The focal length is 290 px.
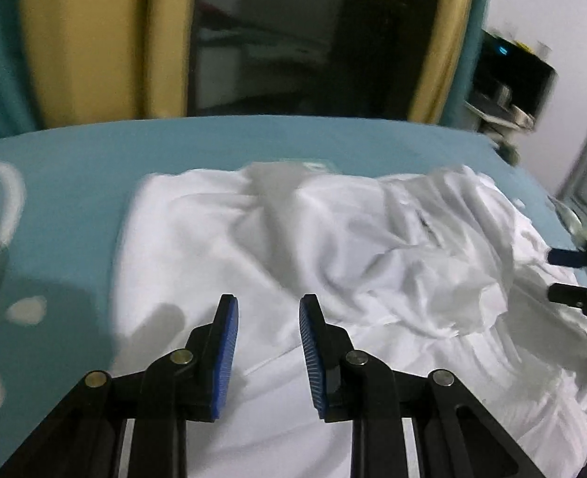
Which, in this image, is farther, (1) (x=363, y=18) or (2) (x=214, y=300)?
(1) (x=363, y=18)

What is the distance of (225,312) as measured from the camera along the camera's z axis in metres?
0.102

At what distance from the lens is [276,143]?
1.045 ft

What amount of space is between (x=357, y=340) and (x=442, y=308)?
0.073 metres

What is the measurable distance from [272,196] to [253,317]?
0.084 meters

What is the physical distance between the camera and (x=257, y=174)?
235mm

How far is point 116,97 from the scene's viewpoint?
1.028ft

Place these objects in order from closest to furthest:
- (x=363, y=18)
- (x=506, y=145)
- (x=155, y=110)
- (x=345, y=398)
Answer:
(x=345, y=398), (x=155, y=110), (x=506, y=145), (x=363, y=18)

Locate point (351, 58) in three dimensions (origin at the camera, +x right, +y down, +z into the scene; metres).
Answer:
(0.250, -0.715, 0.986)

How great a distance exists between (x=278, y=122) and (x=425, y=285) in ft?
0.895

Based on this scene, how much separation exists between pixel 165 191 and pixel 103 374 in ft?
0.568

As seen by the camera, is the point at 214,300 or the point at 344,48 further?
the point at 344,48

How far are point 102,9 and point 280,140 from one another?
294mm

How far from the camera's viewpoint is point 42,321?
12.4 centimetres

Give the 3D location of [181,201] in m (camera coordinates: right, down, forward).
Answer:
(-0.085, -0.029, 0.208)

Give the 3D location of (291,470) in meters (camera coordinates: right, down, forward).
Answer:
(0.002, 0.109, 0.105)

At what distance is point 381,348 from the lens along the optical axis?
16.1 centimetres

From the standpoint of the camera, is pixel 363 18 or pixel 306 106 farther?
pixel 306 106

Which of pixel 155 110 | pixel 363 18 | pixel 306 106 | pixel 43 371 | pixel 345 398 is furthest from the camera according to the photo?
pixel 306 106

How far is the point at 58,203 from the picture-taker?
18.9cm

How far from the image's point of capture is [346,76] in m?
1.045

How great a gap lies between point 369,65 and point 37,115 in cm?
108.9

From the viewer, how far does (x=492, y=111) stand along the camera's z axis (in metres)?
0.969
